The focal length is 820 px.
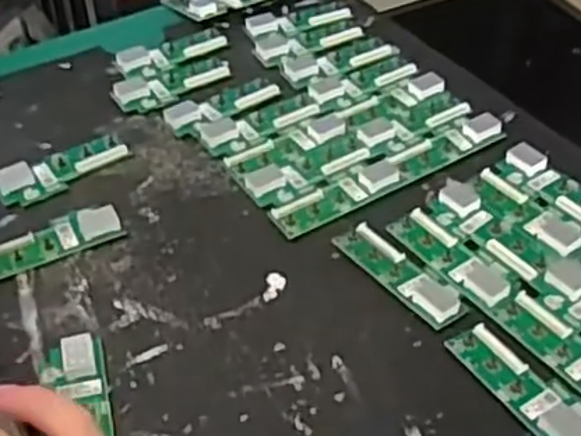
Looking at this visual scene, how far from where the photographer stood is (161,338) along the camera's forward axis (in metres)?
0.515

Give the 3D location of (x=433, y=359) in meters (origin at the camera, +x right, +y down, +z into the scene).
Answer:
(0.086, 0.085, 0.489)

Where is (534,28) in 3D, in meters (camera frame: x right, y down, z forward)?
(0.369, -0.287, 1.233)

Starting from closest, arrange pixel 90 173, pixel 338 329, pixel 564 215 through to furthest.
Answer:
1. pixel 338 329
2. pixel 564 215
3. pixel 90 173

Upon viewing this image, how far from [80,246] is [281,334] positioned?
0.159m

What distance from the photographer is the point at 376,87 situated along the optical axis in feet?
2.253

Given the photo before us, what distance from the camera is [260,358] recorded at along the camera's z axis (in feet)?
1.642

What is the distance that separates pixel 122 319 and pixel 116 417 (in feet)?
0.236

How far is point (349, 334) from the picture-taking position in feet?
1.669

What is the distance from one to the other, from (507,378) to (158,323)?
0.710 ft

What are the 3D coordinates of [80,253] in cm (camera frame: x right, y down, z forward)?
(-14.3, 2.4, 56.9)

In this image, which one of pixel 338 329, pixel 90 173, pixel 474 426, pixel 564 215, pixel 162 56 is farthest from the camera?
pixel 162 56

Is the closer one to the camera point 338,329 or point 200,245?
point 338,329

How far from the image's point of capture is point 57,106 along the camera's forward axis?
2.247 ft

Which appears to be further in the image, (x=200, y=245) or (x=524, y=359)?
(x=200, y=245)

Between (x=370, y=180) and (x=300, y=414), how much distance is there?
197 mm

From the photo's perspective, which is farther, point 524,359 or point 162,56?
point 162,56

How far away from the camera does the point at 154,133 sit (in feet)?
2.154

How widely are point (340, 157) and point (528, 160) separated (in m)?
0.141

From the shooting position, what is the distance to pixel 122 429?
46.6 cm

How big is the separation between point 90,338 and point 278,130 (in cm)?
23.1

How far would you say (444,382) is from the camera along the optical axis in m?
0.477

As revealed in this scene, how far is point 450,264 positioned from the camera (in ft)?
1.785
